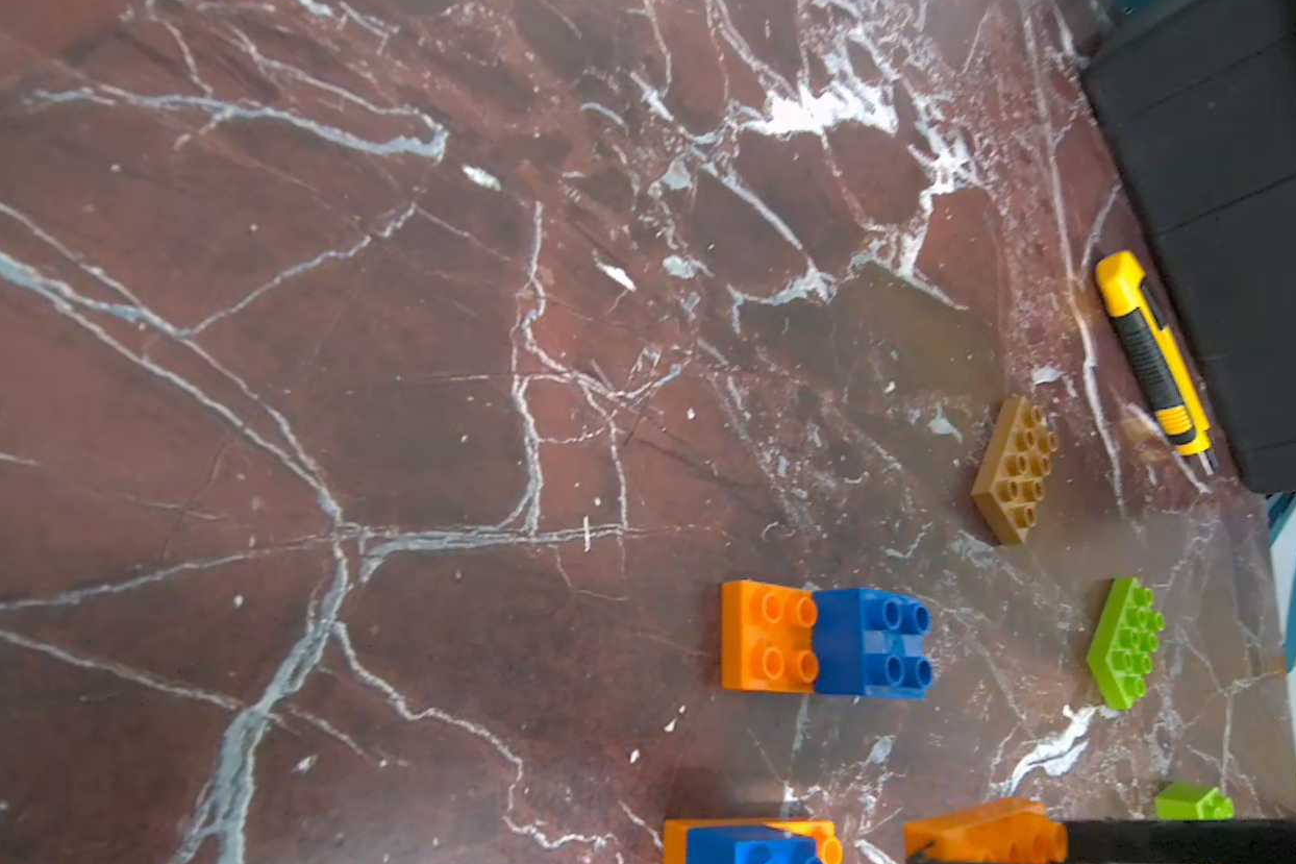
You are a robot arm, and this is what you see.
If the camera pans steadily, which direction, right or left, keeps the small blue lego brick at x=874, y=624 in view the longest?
right
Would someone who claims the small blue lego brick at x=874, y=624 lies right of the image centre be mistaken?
no
